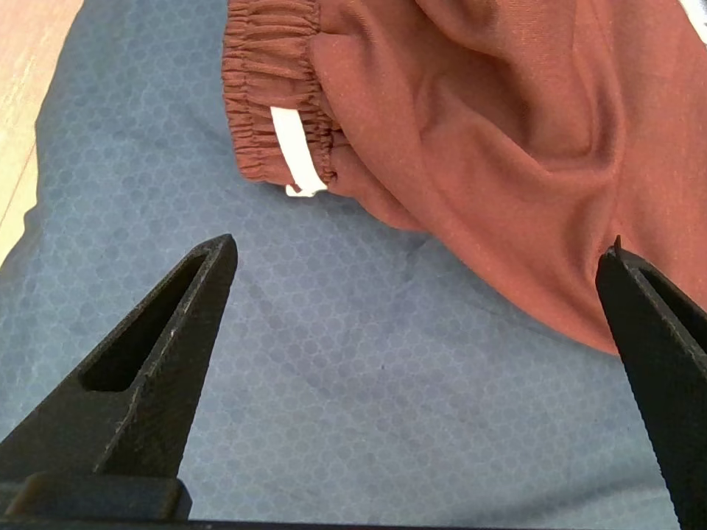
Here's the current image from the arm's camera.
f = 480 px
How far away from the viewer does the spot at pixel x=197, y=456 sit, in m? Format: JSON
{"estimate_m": 0.213}
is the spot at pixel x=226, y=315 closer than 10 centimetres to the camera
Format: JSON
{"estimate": false}
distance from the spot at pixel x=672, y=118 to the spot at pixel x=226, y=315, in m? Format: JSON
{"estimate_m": 0.223}
